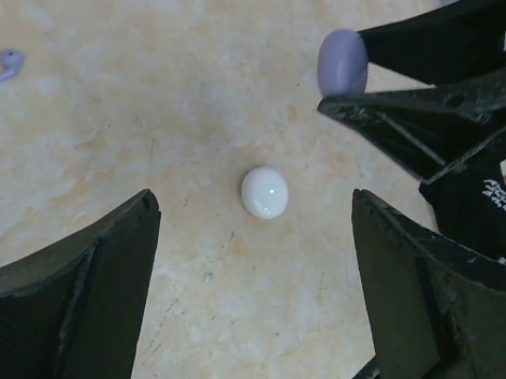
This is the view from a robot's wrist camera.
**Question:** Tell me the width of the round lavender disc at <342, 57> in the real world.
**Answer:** 1.2 inches

